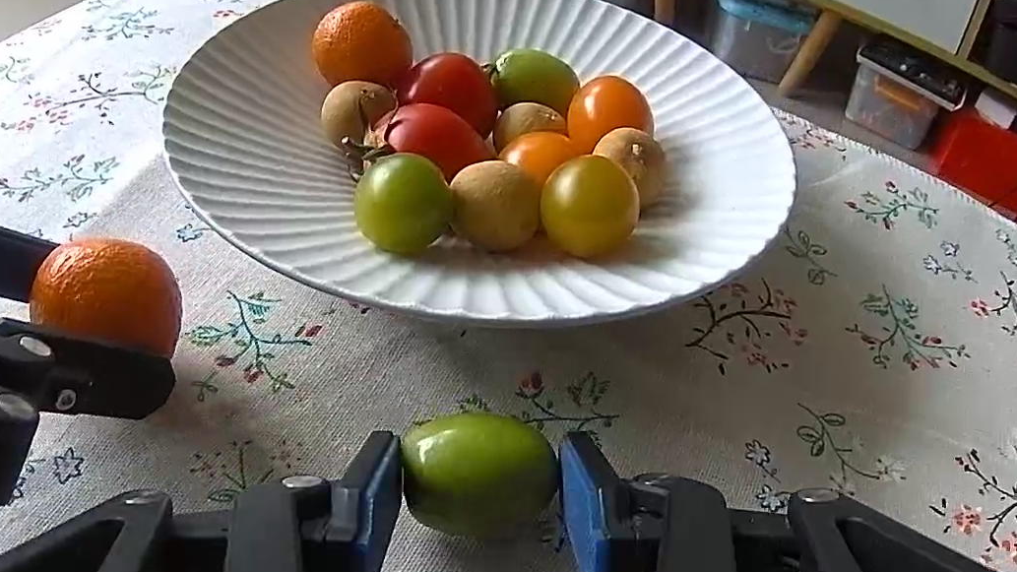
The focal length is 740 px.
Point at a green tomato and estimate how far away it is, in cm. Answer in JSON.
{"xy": [480, 477], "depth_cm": 12.9}
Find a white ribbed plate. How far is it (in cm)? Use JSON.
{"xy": [249, 192], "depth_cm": 19.9}
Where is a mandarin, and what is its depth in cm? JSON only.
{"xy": [106, 295], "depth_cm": 15.8}
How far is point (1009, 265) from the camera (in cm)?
27.4
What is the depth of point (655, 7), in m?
1.170
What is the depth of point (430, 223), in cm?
19.2
